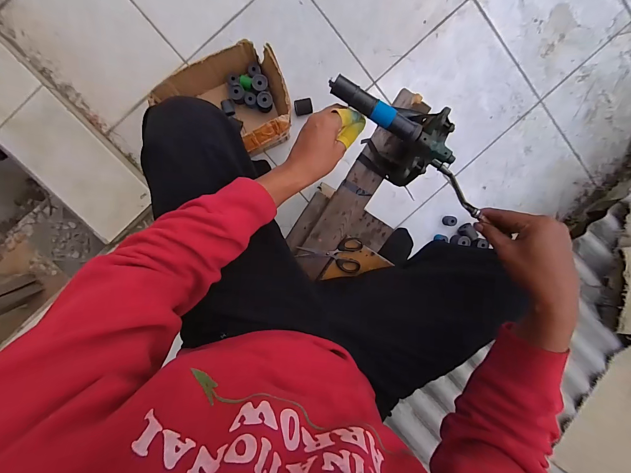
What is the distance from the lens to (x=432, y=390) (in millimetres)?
852

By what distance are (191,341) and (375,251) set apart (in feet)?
1.347

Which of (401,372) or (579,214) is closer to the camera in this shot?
(401,372)

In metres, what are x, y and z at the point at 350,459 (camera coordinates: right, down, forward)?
(0.028, 0.181, 0.232)

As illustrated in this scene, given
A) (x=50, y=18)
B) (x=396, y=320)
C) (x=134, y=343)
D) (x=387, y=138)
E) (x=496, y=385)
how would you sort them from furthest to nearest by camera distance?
(x=50, y=18) > (x=396, y=320) > (x=387, y=138) > (x=496, y=385) > (x=134, y=343)

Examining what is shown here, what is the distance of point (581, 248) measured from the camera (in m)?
0.849

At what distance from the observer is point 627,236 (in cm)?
79.5

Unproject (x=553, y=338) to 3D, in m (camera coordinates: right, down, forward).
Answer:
(0.291, 0.124, 0.350)

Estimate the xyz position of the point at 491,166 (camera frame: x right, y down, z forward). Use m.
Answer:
(0.600, -0.239, 0.973)

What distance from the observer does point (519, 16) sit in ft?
2.995

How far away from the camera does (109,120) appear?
2.766ft

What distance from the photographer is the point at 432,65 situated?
902mm

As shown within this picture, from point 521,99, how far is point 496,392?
966 mm

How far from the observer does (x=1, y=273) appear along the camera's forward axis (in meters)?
1.000

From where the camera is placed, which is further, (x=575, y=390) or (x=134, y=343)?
(x=575, y=390)

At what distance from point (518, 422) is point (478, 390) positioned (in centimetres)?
6.0

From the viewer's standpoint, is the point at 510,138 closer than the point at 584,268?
No

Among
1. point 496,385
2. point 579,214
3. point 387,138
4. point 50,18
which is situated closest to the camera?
point 496,385

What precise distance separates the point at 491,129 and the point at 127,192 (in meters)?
1.160

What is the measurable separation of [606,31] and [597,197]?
539 millimetres

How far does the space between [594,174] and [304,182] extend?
3.794 feet

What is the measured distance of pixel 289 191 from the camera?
0.432m

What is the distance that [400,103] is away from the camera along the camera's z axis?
1.787 ft
